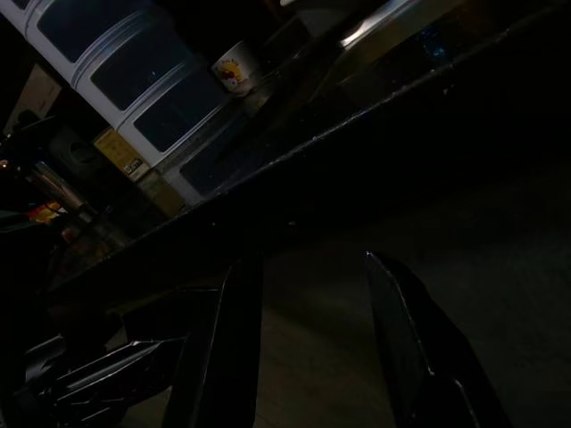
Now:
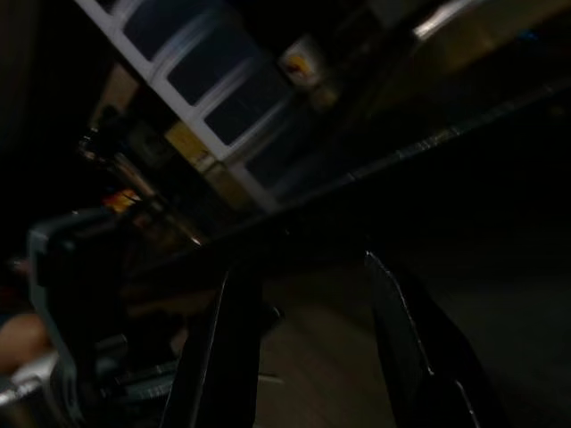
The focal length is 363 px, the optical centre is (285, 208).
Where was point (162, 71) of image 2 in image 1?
[87, 73]
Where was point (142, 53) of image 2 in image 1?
[63, 53]
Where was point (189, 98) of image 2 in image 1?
[118, 102]
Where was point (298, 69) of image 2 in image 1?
[232, 76]
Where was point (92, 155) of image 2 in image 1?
[6, 163]
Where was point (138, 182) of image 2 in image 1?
[63, 192]
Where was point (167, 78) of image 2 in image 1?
[92, 80]
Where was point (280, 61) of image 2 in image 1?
[214, 66]
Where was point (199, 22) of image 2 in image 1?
[127, 24]
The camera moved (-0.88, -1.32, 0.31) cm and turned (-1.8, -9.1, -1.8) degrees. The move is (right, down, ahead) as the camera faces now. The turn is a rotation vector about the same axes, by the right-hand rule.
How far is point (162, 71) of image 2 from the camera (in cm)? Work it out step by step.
In image 1: (87, 73)
Lens distortion: small
Without the rotation = (87, 73) rotated by (1.8, 9.1, 1.8) degrees = (159, 65)
Shift in y = 65 − 71 = -6 px, too small to triangulate
Depth ≈ 66.9 cm
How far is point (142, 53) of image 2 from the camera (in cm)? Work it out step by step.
In image 1: (63, 53)
Lens distortion: small
Without the rotation = (63, 53) rotated by (1.8, 9.1, 1.8) degrees = (138, 46)
Shift in y = 46 − 53 = -7 px, too small to triangulate
Depth ≈ 65.8 cm
